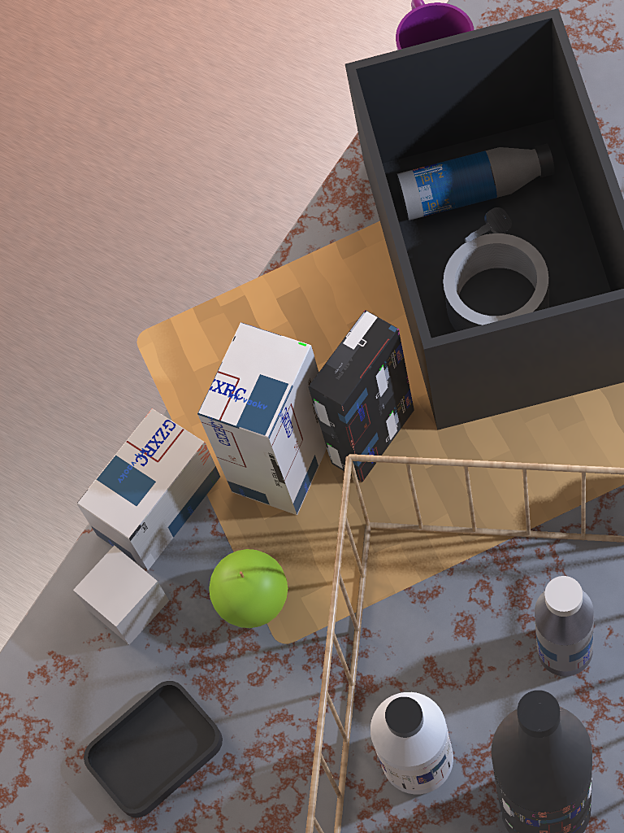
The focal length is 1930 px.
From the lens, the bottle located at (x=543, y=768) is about 5 ft away.
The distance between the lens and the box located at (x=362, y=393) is 5 ft.
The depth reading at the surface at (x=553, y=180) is 6 ft.
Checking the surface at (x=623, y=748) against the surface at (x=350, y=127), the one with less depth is the surface at (x=623, y=748).
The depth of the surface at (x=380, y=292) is 6 ft.
